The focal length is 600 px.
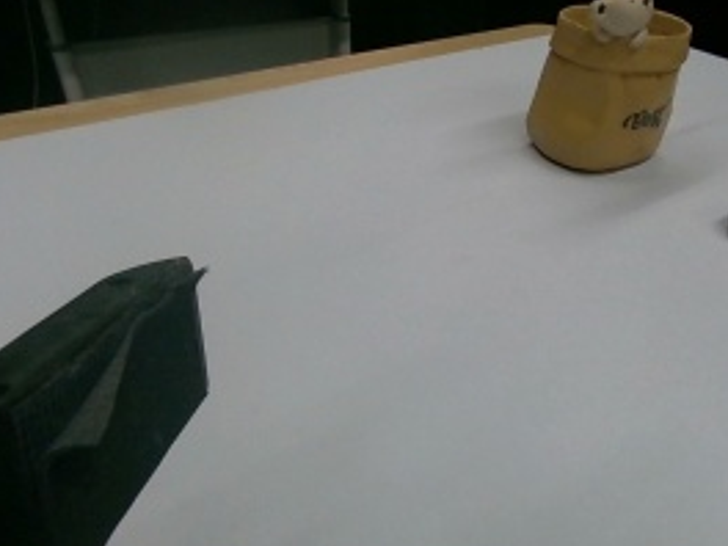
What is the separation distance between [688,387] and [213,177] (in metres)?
0.254

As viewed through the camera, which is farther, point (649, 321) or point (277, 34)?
point (277, 34)

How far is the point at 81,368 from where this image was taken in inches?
2.60

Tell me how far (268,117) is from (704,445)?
1.051ft

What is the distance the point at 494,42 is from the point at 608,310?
438mm

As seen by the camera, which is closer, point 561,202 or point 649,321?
point 649,321

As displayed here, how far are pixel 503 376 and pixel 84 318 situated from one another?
16.4 cm

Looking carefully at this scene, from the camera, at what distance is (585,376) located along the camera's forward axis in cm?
21.1

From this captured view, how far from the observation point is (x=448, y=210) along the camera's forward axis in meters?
0.305

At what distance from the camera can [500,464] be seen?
7.23 inches

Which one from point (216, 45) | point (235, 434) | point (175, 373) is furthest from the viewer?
point (216, 45)

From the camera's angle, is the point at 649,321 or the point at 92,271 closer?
the point at 649,321

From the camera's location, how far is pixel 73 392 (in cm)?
6.5

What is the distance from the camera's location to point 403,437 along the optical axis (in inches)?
7.62

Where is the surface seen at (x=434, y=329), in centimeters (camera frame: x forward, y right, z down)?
(23.4, 2.8, 2.2)

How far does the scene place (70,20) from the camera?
1488mm

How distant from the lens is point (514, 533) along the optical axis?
0.166 meters

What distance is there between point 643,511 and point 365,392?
0.095m

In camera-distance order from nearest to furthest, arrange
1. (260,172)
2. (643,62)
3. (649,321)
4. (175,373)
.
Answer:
(175,373) < (649,321) < (643,62) < (260,172)

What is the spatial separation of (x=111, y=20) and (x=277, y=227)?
149.6 cm

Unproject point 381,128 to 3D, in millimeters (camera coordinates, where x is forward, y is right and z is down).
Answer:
(387, 13, -94)

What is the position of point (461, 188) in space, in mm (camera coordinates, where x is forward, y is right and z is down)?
(322, 54, -46)

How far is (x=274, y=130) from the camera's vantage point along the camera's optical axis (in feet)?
1.259
